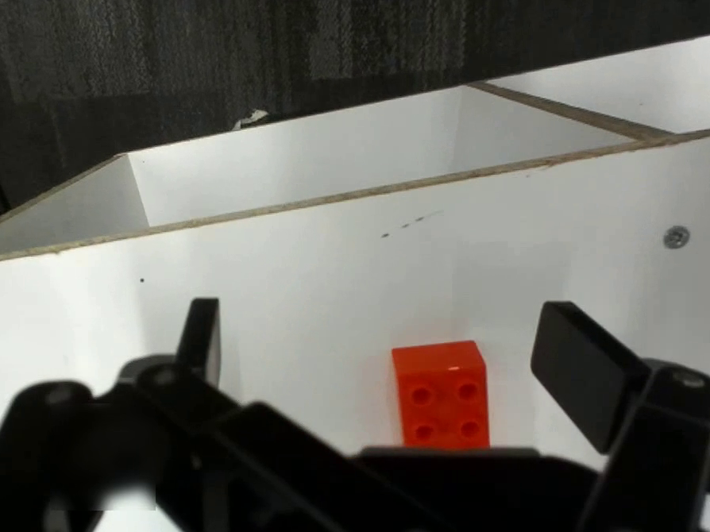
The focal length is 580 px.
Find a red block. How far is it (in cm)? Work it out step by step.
Location: (443, 394)
Edges: (398, 402), (486, 392)
Span in pixels = sqrt((486 - 398)^2 + (402 - 392)^2) = 89 px
Actual span ≈ 3.2 cm
Depth = focal length * actual span / span in pixels = 580 * 3.2 / 89 = 20.9 cm
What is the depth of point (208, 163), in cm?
53.4
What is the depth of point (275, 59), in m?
1.078
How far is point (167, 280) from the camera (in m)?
0.229
